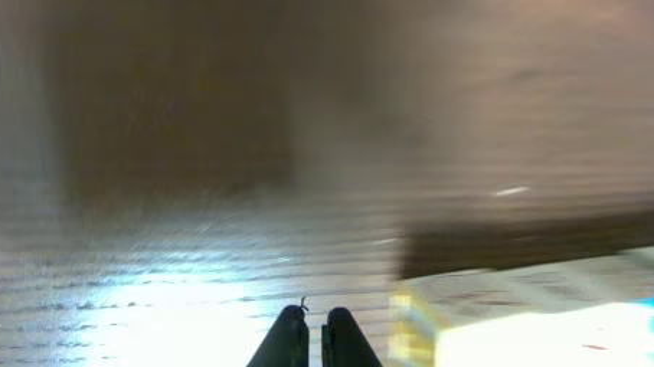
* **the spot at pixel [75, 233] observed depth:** 11.0 cm
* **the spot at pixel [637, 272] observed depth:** 15.0 cm
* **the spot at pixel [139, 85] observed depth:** 10.8 cm
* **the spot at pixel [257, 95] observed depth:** 11.7 cm
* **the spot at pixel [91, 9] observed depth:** 10.1 cm
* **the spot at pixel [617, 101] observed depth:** 15.5 cm
